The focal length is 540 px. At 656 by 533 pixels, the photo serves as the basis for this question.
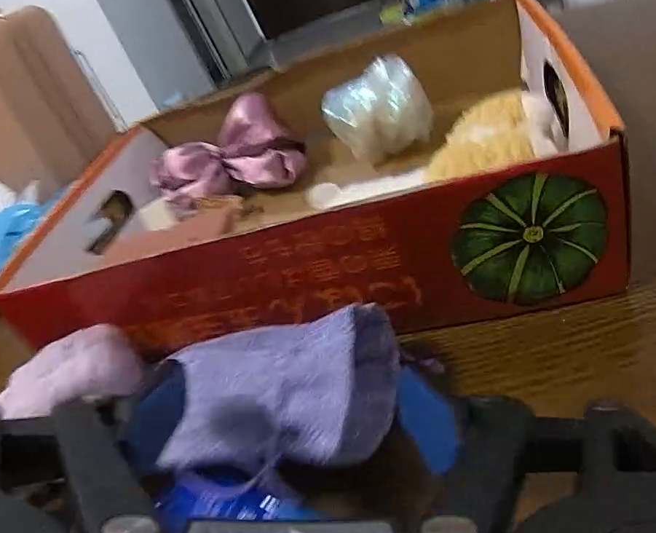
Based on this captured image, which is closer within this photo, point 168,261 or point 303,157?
point 168,261

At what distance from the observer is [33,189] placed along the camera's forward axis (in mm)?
409

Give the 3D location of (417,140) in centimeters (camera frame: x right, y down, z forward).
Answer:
(6.0, -8.4, 35.1)

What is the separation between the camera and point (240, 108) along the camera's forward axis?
381 mm

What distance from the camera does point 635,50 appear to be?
0.349 metres

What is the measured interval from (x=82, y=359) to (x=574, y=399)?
0.206 meters

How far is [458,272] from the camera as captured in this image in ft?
0.666

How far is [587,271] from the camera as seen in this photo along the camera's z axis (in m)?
0.193

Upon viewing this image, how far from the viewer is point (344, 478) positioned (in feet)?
0.612

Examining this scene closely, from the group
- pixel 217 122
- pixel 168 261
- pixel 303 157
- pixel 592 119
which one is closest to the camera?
pixel 592 119

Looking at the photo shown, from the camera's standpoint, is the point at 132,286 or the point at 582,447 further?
the point at 132,286

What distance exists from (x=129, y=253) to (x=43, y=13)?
378mm

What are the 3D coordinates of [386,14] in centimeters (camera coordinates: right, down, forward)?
(37.9, -155.6, 309.2)

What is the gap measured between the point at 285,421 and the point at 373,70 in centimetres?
24.8

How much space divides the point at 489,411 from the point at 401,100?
266mm

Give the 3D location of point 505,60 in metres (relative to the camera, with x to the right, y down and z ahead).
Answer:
(0.131, -0.148, 0.358)

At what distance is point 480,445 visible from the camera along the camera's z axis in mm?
79

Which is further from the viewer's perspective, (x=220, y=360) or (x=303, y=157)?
(x=303, y=157)

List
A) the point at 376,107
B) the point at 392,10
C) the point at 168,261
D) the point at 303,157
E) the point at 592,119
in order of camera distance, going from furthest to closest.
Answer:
the point at 392,10 → the point at 303,157 → the point at 376,107 → the point at 168,261 → the point at 592,119

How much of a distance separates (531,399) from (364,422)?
0.064 m

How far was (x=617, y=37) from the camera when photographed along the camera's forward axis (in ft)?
1.244

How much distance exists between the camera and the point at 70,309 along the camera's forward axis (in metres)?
0.263

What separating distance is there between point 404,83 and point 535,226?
0.172m
